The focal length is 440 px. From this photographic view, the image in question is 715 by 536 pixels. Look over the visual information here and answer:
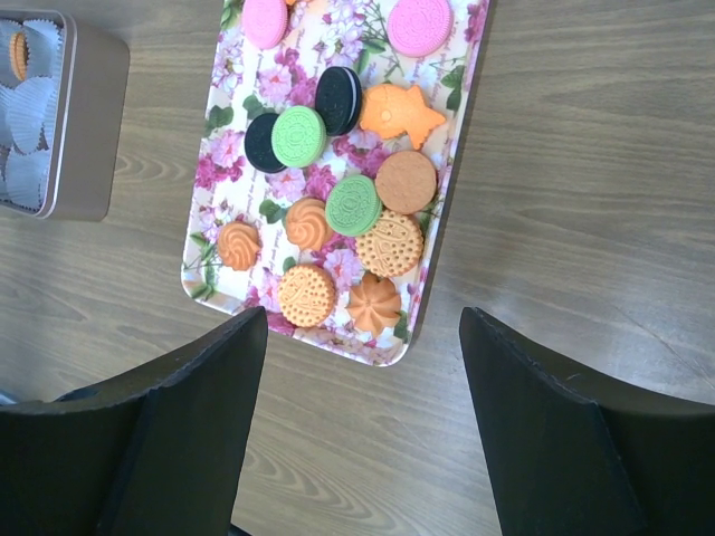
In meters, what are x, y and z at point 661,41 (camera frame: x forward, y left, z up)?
(0.248, -0.172, 0.131)

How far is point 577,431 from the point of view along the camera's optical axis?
0.068 meters

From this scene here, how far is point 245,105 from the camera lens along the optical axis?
0.363 m

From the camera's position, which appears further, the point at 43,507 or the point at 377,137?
the point at 377,137

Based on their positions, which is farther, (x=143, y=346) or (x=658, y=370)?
(x=143, y=346)

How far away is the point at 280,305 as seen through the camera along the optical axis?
343mm

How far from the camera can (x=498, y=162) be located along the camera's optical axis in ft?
0.938

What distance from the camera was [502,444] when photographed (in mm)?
106

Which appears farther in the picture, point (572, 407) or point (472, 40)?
point (472, 40)

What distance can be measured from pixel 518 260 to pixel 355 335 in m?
0.129

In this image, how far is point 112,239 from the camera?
0.441 meters

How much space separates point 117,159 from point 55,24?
0.136 metres

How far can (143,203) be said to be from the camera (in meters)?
0.421

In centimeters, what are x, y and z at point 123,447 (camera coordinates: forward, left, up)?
(6.5, 3.6, -2.6)

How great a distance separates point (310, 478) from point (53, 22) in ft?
1.587

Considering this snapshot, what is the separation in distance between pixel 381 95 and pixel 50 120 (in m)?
0.345

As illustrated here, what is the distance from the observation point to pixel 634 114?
0.835 feet

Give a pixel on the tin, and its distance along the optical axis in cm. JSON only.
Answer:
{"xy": [95, 123], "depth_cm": 40.8}

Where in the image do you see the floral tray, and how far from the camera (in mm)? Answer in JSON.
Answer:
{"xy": [223, 156], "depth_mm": 375}
